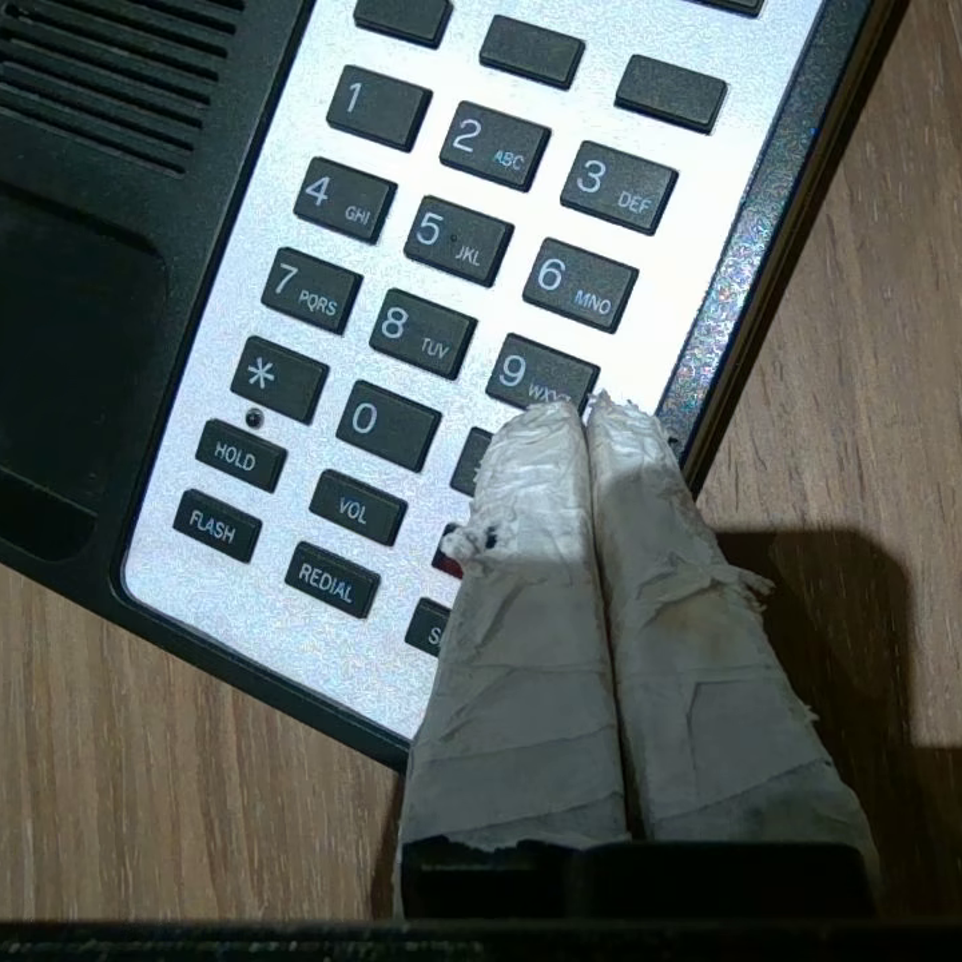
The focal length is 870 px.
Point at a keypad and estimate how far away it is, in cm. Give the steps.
Position in the image: (496, 144)
Edge pixels: (449, 131), (539, 161)
Size in the image = √((539 − 449)² + (161 − 131)²) = 95 px
Physical size ≈ 1.4 cm
Distance from the camera = focal length × physical size ÷ size in the image = 870 × 1.4 ÷ 95 = 12.8 cm
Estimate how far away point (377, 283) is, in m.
0.128
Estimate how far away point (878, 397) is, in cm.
15.4
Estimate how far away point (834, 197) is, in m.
0.158
